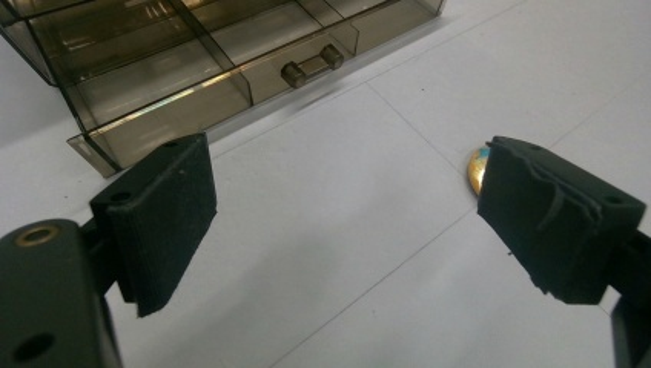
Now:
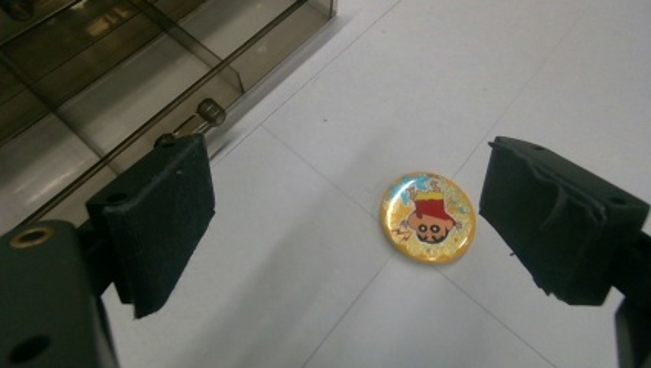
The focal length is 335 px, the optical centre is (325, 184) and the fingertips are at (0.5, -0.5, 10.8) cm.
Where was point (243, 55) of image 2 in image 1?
[362, 19]
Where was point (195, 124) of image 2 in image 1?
[317, 64]
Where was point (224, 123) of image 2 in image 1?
[335, 74]
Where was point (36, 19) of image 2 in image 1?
out of view
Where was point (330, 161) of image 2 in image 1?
[425, 121]
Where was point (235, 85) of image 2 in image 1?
[352, 43]
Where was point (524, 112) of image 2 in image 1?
[611, 118]
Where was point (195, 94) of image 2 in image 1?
[321, 36]
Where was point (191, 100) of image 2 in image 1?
[317, 41]
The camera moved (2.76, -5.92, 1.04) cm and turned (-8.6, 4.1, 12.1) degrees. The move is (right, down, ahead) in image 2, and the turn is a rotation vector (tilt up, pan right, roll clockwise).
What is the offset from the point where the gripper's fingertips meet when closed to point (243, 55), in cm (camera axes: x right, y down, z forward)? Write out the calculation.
Same point in image 1: (362, 19)
Lens distortion: small
Without the rotation = (362, 19) rotated by (8.6, -4.1, -12.1) degrees = (296, -50)
Disparity in y = -50 - 55 = -105 px
Pixels from centre = -50 - 184 = -234 px
Depth = (focal length · move down - pixels from centre · move ahead) / disparity = (335 · (-5.92) - (-234) · 1.04) / (-105) = (-1983.2 - (-243.36)) / (-105) = -1739.84 / (-105) = 16.6 cm
Right of the camera = (x - centre x) · depth / focal length = (243 - 325) · 16.6 / 335 = -4.1 cm
Down from the camera = (y - centre y) · depth / focal length = (55 - 184) · 16.6 / 335 = -6.4 cm
Offset = (right, down, depth) - fingertips = (-4.1, -6.4, 16.6) - (0.5, -0.5, 10.8) = (-4.6, -5.9, 5.8) cm
Between the fingers? no
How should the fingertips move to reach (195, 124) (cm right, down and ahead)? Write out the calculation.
Same point in image 1: (317, 64)
Lens distortion: small
Without the rotation = (317, 64) rotated by (8.6, -4.1, -12.1) degrees = (259, 10)
Disparity in y = 10 - 124 = -114 px
Pixels from centre = 10 - 184 = -174 px
Depth = (focal length · move down - pixels from centre · move ahead) / disparity = (335 · (-5.92) - (-174) · 1.04) / (-114) = (-1983.2 - (-180.96)) / (-114) = -1802.24 / (-114) = 15.8 cm
Right of the camera = (x - centre x) · depth / focal length = (195 - 325) · 15.8 / 335 = -6.1 cm
Down from the camera = (y - centre y) · depth / focal length = (124 - 184) · 15.8 / 335 = -2.8 cm
Offset = (right, down, depth) - fingertips = (-6.1, -2.8, 15.8) - (0.5, -0.5, 10.8) = (-6.6, -2.3, 5.0) cm
Between the fingers? no
